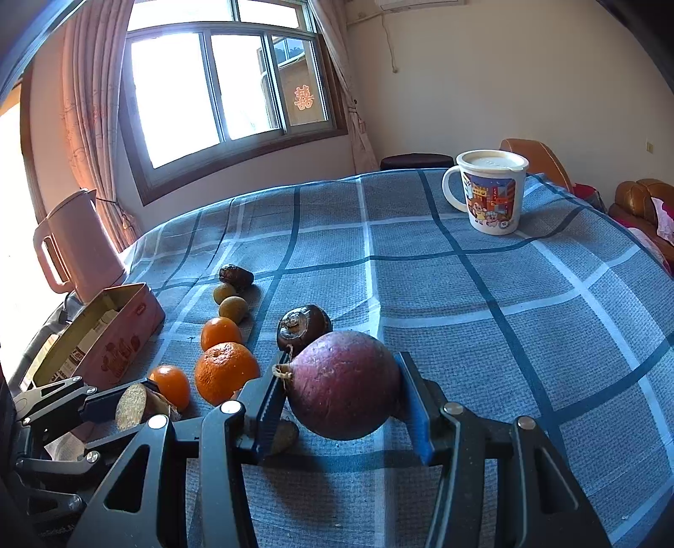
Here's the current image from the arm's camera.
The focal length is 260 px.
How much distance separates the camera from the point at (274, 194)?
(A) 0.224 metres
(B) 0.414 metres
(B) 0.414 metres
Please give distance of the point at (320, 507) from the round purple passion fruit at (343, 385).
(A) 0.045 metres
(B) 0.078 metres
(B) 0.078 metres
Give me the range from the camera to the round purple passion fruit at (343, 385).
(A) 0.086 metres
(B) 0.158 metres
(A) 0.086 metres
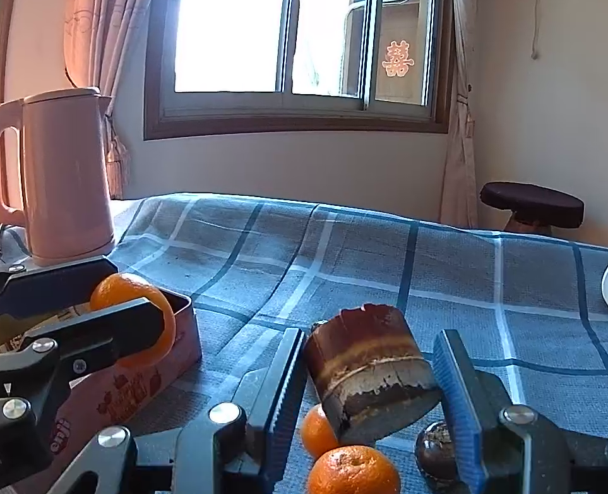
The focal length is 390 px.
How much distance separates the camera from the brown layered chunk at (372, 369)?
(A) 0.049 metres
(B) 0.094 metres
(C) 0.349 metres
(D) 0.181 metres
(B) 0.094 metres
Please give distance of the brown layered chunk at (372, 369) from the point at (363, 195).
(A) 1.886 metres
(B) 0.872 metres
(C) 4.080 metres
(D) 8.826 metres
(A) 1.886 metres
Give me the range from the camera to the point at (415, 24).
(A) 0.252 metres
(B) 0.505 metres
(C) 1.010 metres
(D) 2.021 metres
(D) 2.021 metres
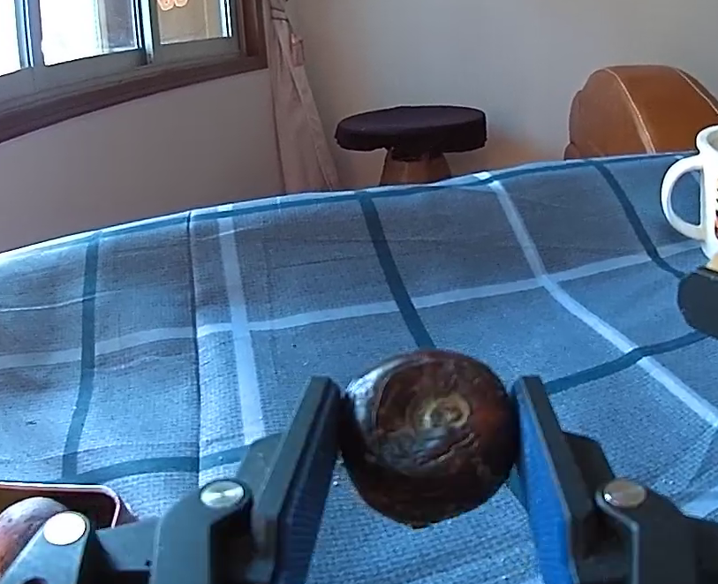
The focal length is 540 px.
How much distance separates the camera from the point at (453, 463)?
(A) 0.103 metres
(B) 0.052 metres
(A) 0.103 metres
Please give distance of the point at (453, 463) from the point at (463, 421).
0.009 metres.
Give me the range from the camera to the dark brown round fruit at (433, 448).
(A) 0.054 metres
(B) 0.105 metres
(B) 0.105 metres
